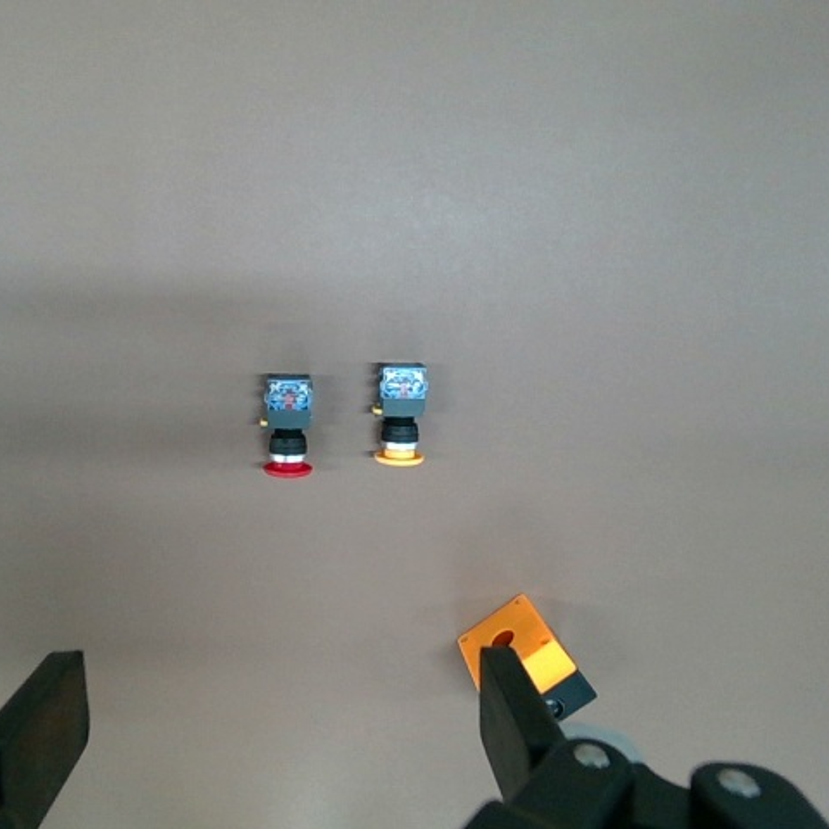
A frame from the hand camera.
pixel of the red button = 287,425
